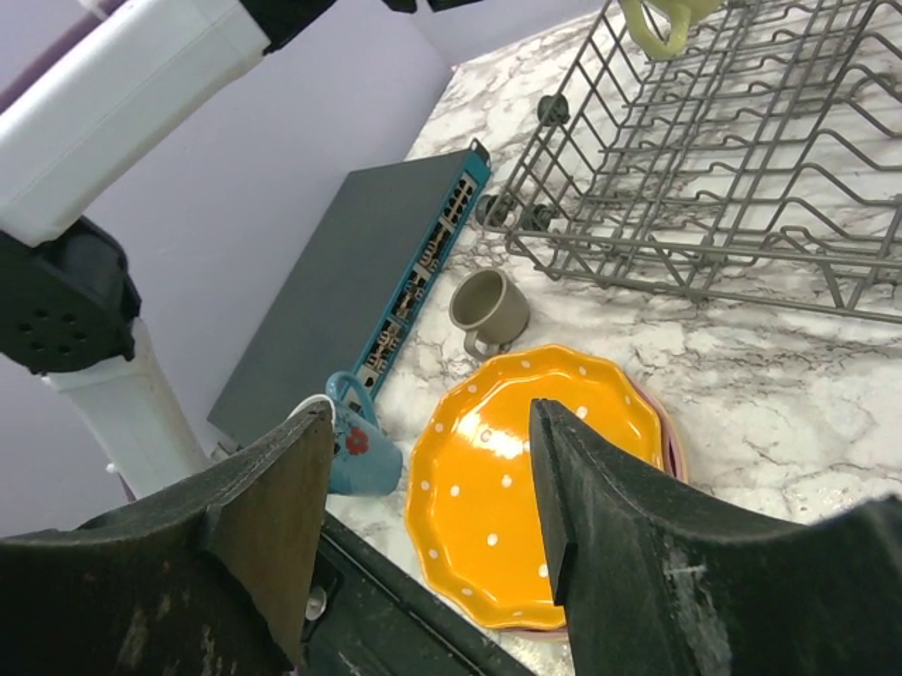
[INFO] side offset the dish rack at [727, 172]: 23.8 centimetres to the right
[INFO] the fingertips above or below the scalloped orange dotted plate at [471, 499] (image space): above
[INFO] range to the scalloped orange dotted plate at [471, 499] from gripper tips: 27.7 centimetres
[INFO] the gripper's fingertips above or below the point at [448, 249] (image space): below
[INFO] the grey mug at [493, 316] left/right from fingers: 4.1 centimetres to the right
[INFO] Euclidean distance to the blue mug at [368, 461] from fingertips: 37.6 centimetres
